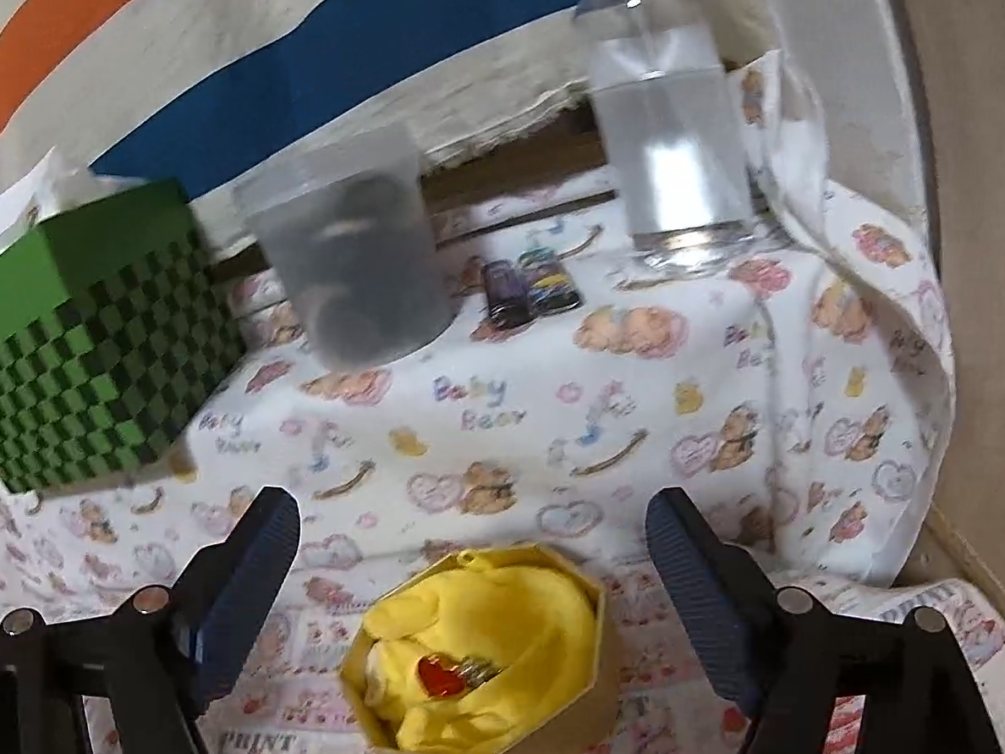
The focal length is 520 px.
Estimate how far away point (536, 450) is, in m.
0.23
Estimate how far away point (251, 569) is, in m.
0.08
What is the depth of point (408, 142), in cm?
23.0
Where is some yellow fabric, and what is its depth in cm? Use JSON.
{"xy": [527, 620], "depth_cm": 21.9}
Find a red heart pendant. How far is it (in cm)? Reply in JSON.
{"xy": [438, 678], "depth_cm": 20.7}
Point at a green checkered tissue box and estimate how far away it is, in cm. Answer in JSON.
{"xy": [76, 357], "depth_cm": 19.7}
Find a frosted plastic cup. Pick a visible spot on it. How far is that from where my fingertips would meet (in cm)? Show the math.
Where the fingertips would meet: pixel (478, 496), depth ≈ 12.9 cm
Frosted plastic cup: pixel (339, 223), depth ≈ 22.0 cm
Ahead = object depth - fingertip depth = 22.0 - 12.9 = 9.1 cm
Right of the fingertips ≈ -6.1 cm
Down from the fingertips ≈ -9.4 cm
Distance = sqrt(ahead^2 + right^2 + down^2) = sqrt(9.1^2 + (-6.1)^2 + (-9.4)^2) = 14.4 cm
